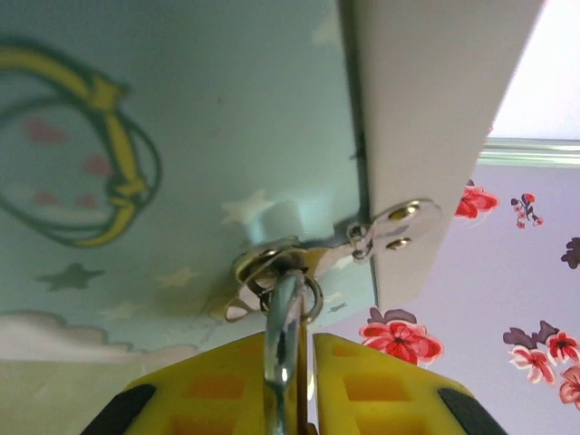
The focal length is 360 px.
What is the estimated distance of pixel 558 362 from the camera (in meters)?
0.487

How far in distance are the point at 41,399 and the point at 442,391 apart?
143mm

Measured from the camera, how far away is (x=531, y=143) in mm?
623

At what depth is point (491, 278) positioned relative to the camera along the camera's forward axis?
0.558 metres

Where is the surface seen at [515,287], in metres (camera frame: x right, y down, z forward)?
(0.347, 0.109, 0.544)

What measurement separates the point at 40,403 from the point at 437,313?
1.753 ft

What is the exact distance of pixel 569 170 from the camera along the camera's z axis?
61.4 cm

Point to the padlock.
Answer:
(286, 319)

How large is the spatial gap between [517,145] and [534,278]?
241 mm

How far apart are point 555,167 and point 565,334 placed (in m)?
0.294

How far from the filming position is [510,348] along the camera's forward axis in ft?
1.661

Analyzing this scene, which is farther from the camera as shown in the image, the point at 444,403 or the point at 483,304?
the point at 483,304

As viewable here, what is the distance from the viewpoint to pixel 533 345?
0.502 meters

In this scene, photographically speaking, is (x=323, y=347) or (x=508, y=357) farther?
(x=508, y=357)

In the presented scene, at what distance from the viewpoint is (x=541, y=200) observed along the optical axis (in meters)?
0.600

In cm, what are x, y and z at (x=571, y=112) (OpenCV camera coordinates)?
(44.9, -16.7, 56.3)

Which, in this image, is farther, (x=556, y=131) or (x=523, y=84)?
(x=556, y=131)

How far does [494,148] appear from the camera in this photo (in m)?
0.642
